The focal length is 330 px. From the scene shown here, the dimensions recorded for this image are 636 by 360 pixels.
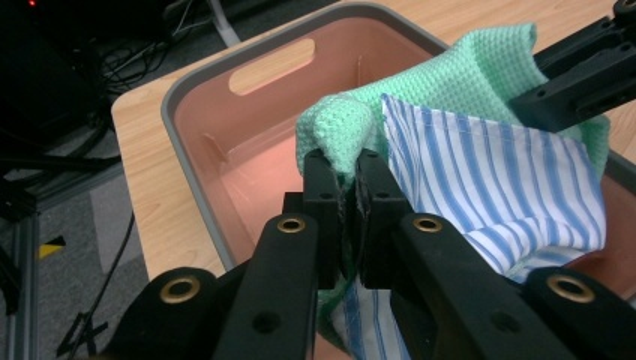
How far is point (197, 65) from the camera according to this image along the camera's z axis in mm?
370

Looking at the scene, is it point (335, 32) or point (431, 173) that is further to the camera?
point (335, 32)

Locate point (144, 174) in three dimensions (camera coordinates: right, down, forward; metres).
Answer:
(-0.169, -0.005, 0.315)

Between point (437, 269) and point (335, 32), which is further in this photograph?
point (335, 32)

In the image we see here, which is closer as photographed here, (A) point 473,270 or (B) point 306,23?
(A) point 473,270

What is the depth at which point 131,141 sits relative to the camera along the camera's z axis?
13.49 inches

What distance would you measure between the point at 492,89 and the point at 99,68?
1.814 m

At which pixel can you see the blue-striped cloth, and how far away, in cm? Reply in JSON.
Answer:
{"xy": [497, 180], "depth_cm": 12.7}

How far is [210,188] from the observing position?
219mm

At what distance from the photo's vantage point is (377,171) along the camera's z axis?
0.312 feet

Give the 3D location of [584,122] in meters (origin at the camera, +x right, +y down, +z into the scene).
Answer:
(0.116, -0.025, 0.141)

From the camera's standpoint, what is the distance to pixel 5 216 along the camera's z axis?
1072 millimetres

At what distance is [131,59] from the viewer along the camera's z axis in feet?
5.161

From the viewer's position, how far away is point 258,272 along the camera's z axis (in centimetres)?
6.1

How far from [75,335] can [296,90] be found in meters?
0.995

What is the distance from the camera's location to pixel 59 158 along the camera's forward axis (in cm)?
113.5

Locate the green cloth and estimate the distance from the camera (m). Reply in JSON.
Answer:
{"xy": [452, 83], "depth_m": 0.127}

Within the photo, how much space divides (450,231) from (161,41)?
174.3cm

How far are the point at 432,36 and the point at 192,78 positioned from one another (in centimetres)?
18.1
